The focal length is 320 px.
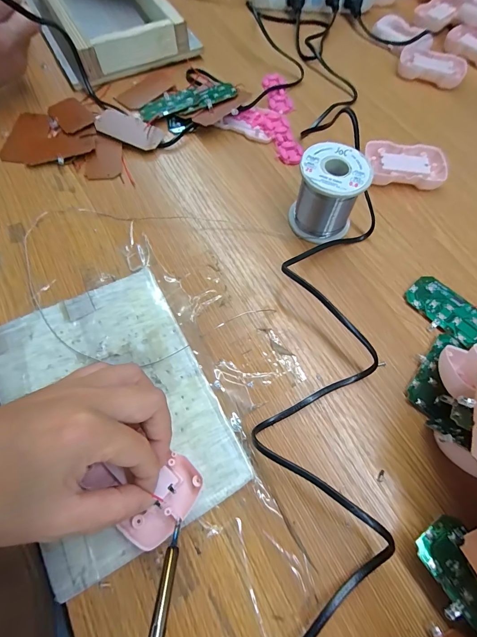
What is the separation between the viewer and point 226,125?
0.39m

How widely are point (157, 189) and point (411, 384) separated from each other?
1.027 ft

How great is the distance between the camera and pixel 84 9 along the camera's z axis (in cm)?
53.9

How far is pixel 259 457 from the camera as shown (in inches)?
9.00

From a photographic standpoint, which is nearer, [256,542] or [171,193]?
[256,542]

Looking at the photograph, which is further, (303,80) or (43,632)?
(303,80)

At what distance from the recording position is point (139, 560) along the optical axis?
0.20 m

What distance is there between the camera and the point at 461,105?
1.422ft

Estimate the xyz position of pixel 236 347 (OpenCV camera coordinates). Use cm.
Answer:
(-0.2, 2.5, 26.7)

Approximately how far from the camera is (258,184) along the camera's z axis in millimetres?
349

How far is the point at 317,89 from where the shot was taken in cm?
42.8

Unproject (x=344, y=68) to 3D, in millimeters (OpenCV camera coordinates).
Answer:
(152, -355, 463)

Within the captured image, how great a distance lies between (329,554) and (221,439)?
0.340 feet

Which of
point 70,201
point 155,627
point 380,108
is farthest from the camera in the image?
point 380,108

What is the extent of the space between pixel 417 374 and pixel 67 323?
293 millimetres

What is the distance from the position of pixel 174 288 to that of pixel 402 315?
21.0 centimetres

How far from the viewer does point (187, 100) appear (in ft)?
1.30

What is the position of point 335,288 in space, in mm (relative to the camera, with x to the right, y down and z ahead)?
(91, -27, 293)

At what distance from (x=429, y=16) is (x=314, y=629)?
2.546 ft

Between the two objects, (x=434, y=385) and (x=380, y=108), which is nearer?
(x=434, y=385)

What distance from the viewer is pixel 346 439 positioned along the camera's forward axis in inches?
9.24

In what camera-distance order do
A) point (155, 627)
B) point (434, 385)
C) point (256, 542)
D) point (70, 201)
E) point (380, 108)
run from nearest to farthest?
point (155, 627) < point (256, 542) < point (434, 385) < point (70, 201) < point (380, 108)

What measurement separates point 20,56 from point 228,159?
0.809 ft
